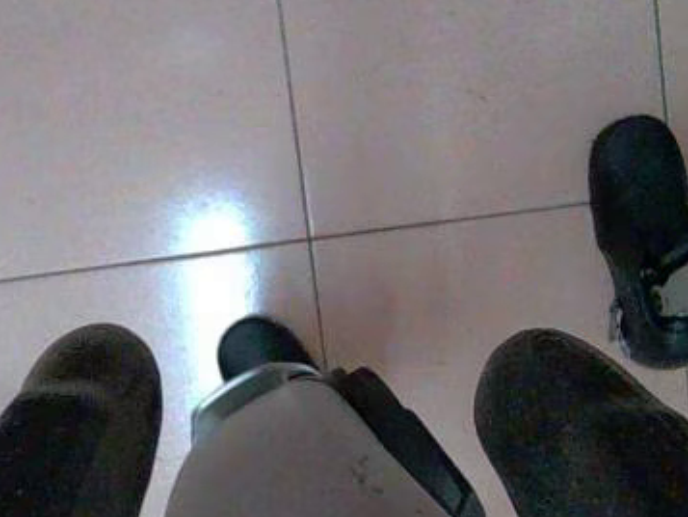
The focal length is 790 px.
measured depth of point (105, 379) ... 8.4 cm
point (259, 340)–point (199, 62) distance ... 21.9 cm
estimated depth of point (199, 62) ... 60.2 cm
